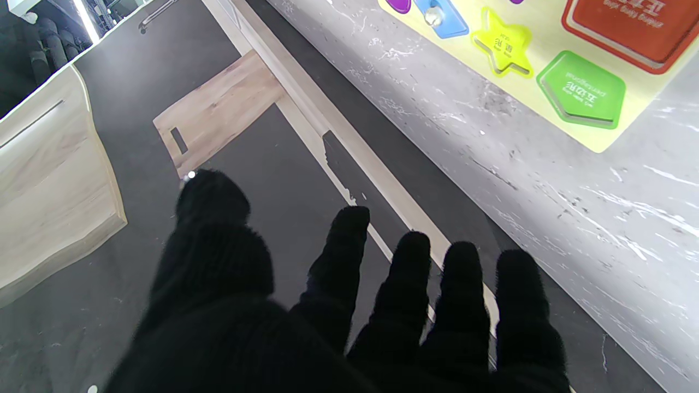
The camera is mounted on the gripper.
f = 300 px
### From where this photo was taken, how far away is point <49, 295>? In inches, please.
23.1

### Which one's further back, point <54, 45> or point <53, 287>?
point <54, 45>

### How far is point <54, 45> away from point <49, 295>? In inches, please.
114.1

